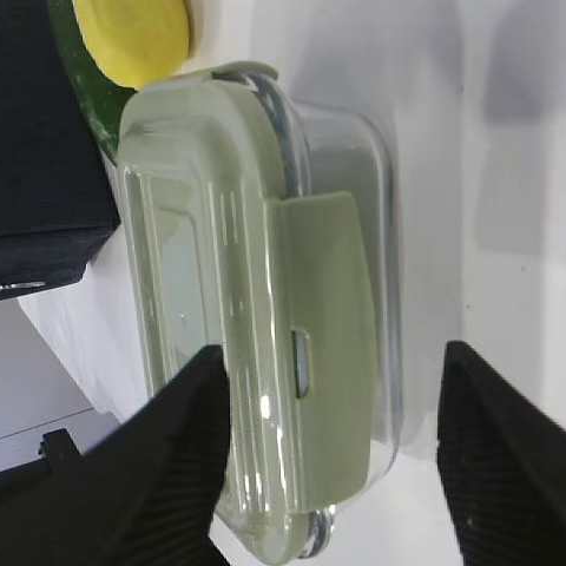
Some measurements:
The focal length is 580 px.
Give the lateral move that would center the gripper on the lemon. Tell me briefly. For the lemon: 7.9 cm to the left.
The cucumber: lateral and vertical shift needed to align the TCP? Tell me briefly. Needs 11.1 cm to the left and 2.6 cm up to point at the cucumber.
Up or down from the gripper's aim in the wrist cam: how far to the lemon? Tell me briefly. Nudge it 5.7 cm up.
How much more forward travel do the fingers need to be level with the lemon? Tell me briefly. Roughly 16.7 cm.
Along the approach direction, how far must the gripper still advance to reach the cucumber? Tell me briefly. 20.8 cm from the fingertips.
